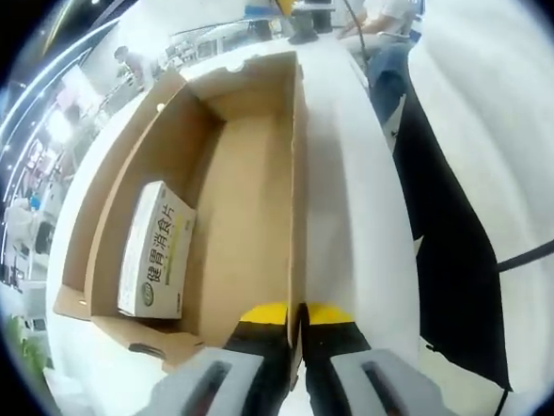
[request] What is the distance between the camera and the spot at x=209, y=341?
[reply] 5.6 in
[request] Compare the depth of the spot at x=313, y=349 and the spot at x=205, y=328; which is closer to the camera?
[reply] The spot at x=313, y=349
[request] What is the depth value of the spot at x=124, y=263?
[reply] 4.9 in
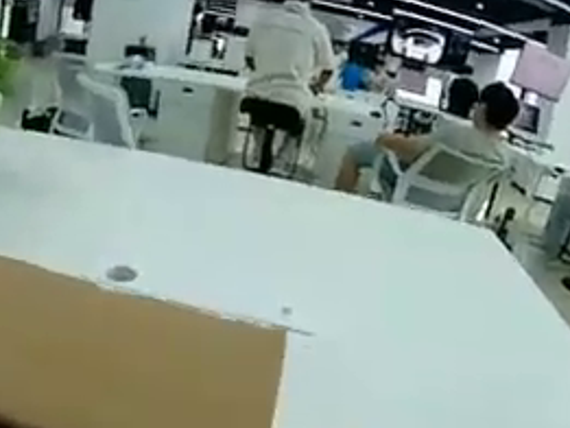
[request] What is the distance between the camera and the spot at x=383, y=346?
[reply] 20.7 in
[request] Compare the depth of the spot at x=250, y=138 and the spot at x=374, y=367; which is closer to the camera?
[reply] The spot at x=374, y=367
[request] What is the depth value of the spot at x=527, y=151?
[reply] 128.9 in
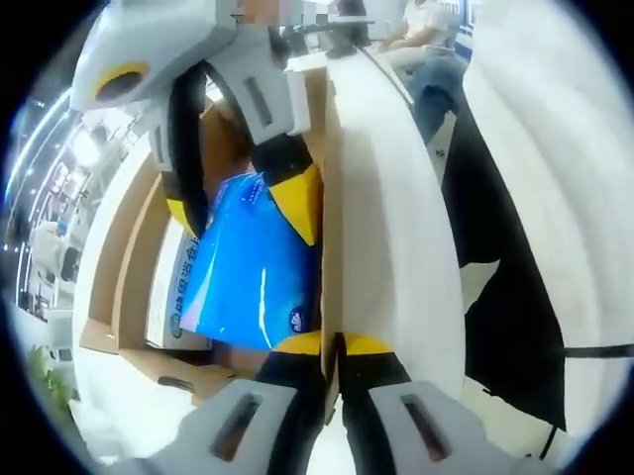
[request] What is the distance between the camera and the spot at x=276, y=178?
[reply] 3.8 in
[request] Compare the depth of the spot at x=447, y=334 and the spot at x=275, y=327; which is closer to the camera?
[reply] The spot at x=275, y=327
[request] What is the depth value of the spot at x=239, y=350?
[reply] 6.0 in
